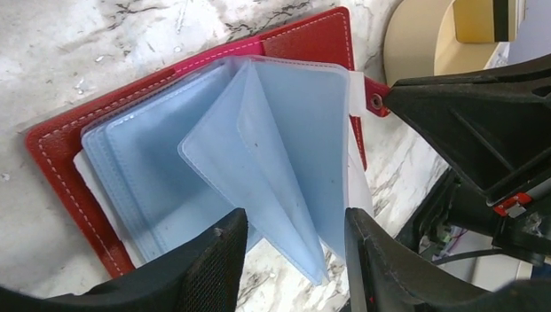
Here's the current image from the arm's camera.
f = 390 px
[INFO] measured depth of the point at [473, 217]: 44.5 cm
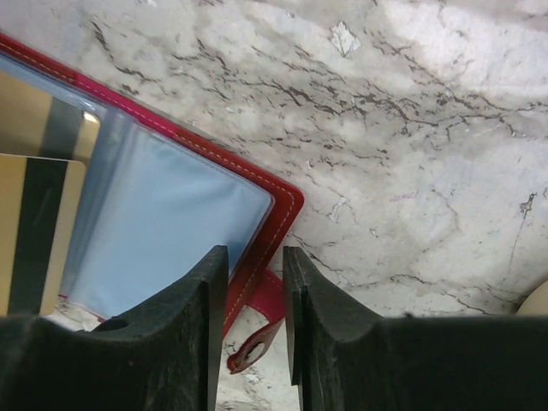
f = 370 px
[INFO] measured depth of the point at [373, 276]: 16.7 cm
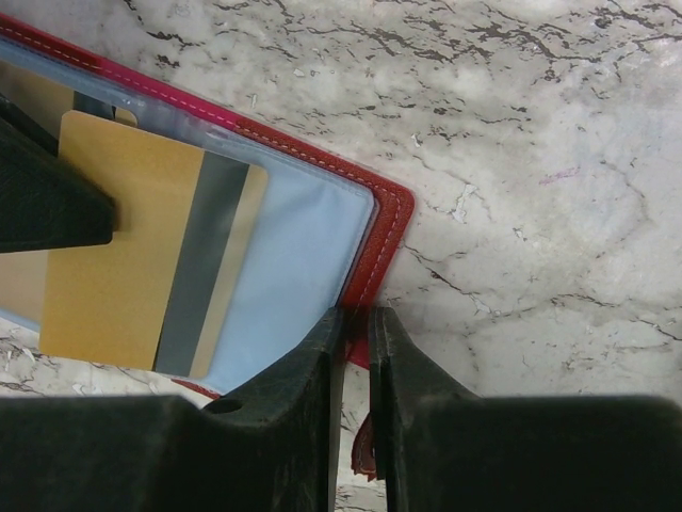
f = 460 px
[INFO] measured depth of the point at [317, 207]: 14.0 cm
